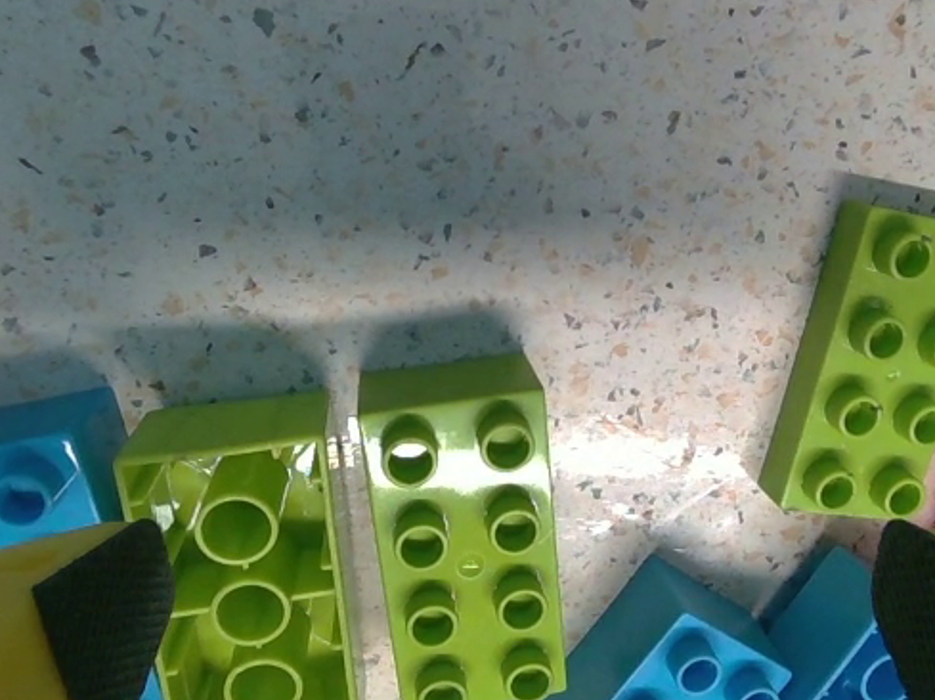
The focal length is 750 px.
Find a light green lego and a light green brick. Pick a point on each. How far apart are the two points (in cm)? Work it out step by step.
Light green lego: at (905, 284), depth ≈ 14.2 cm
Light green brick: at (230, 475), depth ≈ 12.3 cm
Difference across the image ≈ 12.6 cm
Depth difference = 14.2 - 12.3 = 1.9 cm
Straight-line distance = √(difference across the image² + depth difference²) = √(12.6² + 1.9²) = 12.7 cm
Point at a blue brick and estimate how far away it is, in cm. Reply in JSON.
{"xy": [675, 670], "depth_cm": 14.2}
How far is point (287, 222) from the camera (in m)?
0.130
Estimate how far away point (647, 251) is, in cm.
14.2
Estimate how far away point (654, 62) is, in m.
0.133
